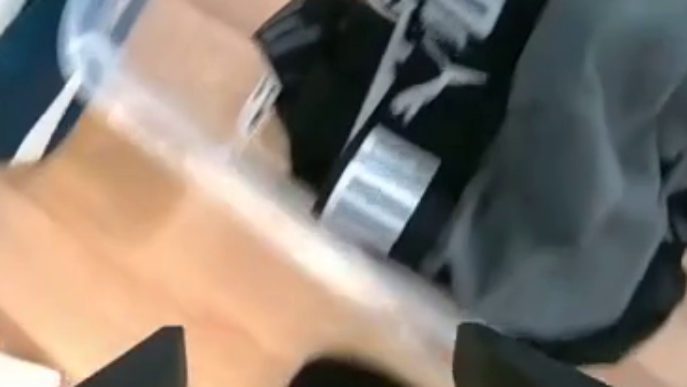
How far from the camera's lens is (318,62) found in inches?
10.85

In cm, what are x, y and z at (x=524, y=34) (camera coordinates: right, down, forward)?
(4.8, -4.2, 17.5)

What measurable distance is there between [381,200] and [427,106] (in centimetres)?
4.0

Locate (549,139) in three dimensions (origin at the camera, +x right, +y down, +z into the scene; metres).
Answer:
(0.057, -0.015, 0.179)

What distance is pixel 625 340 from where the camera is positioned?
9.21 inches

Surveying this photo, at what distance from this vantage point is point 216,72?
1.196ft

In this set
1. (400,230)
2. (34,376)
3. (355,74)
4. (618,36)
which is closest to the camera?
(618,36)

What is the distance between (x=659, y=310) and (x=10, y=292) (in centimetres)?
35.1

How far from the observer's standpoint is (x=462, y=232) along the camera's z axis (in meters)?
0.192

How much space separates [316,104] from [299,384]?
142 mm

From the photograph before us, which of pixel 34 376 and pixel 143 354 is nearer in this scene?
pixel 143 354

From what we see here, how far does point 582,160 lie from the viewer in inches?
7.03

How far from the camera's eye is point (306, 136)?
27.9 centimetres

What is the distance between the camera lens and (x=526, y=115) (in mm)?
180

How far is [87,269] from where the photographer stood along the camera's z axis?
355mm

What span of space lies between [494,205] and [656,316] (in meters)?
0.084

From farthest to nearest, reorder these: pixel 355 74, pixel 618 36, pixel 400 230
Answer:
pixel 355 74, pixel 400 230, pixel 618 36

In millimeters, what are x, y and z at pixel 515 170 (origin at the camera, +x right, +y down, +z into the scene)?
(51, -7, 193)

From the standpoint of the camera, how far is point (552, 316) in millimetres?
208

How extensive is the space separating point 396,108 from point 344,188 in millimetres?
37

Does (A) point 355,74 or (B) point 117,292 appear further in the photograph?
(B) point 117,292

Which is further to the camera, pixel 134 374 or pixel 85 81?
pixel 85 81

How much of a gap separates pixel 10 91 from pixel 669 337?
0.346 metres
